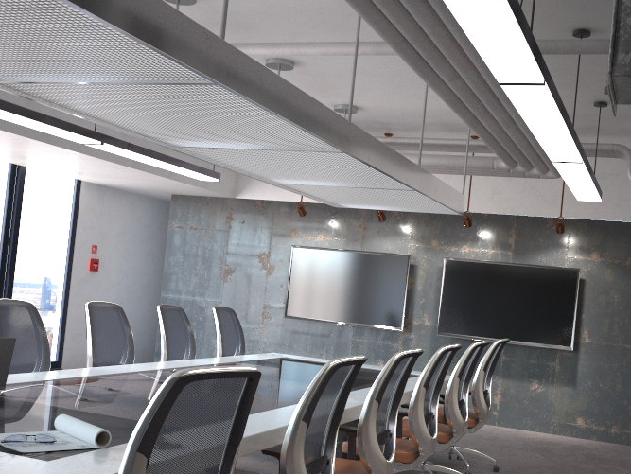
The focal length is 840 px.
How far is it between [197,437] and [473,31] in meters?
1.78

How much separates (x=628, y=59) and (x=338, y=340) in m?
6.93

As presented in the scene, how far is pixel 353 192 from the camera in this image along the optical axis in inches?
295

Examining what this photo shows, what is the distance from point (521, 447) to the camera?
848cm

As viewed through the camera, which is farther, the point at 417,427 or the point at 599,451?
the point at 599,451

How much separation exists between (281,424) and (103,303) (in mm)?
2986

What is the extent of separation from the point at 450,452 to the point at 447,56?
3801 millimetres

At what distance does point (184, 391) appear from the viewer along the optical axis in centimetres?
266

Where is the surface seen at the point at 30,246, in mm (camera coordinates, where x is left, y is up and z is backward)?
(3554, -123, -10673)

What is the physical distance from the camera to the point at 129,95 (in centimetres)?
432

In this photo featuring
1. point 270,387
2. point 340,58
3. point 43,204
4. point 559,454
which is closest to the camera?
point 270,387

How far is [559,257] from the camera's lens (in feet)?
32.0

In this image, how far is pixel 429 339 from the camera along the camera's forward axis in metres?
10.3

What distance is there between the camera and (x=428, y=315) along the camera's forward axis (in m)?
10.3

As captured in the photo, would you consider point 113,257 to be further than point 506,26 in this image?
Yes

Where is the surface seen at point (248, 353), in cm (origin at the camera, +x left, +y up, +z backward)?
(89, -155, -1120)

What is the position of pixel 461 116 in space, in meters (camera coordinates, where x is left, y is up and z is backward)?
(-1.08, 0.89, -6.20)

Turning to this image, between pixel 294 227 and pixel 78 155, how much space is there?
10.8ft

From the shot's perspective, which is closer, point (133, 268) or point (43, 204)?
point (43, 204)

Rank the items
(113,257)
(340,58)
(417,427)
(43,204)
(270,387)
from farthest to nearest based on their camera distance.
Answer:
(113,257) → (43,204) → (340,58) → (270,387) → (417,427)

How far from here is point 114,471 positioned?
2.85 metres

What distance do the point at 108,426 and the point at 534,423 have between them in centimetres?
707

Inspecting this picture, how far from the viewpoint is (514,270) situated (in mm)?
9832
